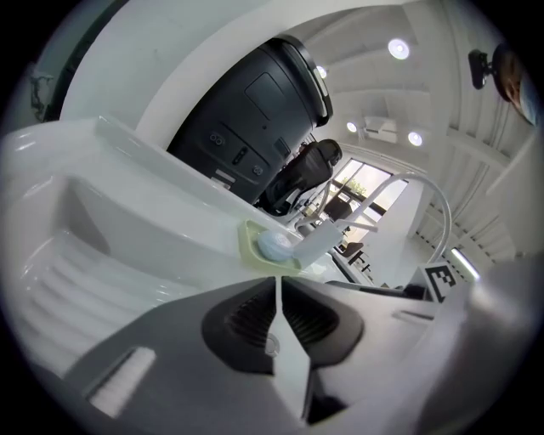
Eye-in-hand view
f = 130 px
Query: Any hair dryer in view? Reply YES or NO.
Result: NO
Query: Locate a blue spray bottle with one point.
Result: can't see any blue spray bottle
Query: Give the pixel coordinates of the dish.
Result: column 257, row 262
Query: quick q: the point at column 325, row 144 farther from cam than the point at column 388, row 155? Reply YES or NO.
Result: NO
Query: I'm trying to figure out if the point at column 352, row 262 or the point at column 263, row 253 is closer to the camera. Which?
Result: point at column 263, row 253
